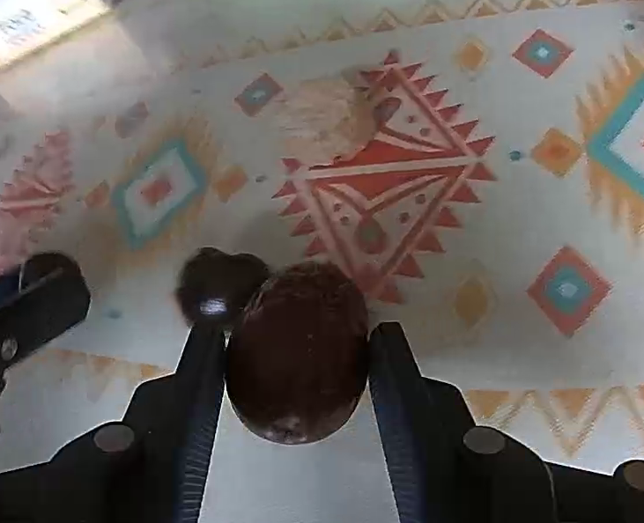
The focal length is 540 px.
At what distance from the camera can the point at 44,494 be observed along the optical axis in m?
0.063

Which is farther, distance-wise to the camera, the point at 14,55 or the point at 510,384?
the point at 14,55

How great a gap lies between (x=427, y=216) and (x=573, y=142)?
0.050m

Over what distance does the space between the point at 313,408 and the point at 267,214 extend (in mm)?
87

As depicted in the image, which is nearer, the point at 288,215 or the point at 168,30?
the point at 288,215

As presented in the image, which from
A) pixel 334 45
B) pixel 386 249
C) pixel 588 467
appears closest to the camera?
pixel 588 467

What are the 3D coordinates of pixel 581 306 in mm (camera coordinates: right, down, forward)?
(66, 13, 126)

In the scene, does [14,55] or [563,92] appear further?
[14,55]

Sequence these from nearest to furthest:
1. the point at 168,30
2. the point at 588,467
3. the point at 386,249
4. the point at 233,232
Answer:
the point at 588,467, the point at 386,249, the point at 233,232, the point at 168,30

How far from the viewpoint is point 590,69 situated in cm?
15.6

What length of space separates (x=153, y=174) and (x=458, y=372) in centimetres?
14.6

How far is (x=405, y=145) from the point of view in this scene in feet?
0.562

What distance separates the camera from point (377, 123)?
0.591ft

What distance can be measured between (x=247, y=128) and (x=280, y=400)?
0.420 ft

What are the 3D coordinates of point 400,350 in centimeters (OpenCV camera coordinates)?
(1.6, 1.8, 10.7)

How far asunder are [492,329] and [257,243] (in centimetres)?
8.1

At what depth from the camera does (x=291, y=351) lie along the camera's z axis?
0.354 ft

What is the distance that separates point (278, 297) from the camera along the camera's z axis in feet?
0.380

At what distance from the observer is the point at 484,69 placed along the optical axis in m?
0.173

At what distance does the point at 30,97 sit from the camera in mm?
305

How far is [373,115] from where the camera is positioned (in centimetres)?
18.2

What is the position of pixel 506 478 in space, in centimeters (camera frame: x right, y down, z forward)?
(2.7, 3.2, 7.1)

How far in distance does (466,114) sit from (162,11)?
211 mm
